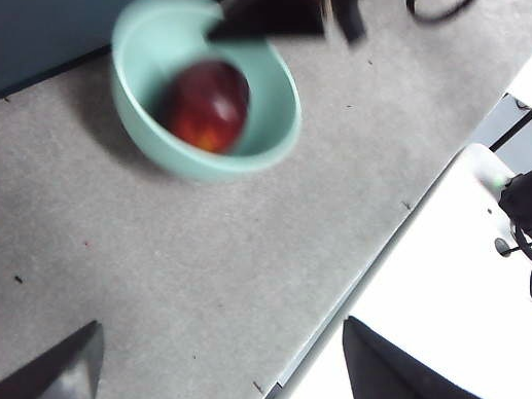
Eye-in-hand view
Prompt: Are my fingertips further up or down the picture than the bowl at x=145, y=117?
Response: down

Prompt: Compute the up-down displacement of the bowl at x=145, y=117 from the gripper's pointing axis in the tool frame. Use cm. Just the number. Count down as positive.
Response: -3.2

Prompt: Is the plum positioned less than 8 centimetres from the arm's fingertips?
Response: no

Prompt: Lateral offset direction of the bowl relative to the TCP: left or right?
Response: left

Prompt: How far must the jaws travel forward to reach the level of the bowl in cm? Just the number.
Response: 16.4

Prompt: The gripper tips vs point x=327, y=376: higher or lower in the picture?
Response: higher

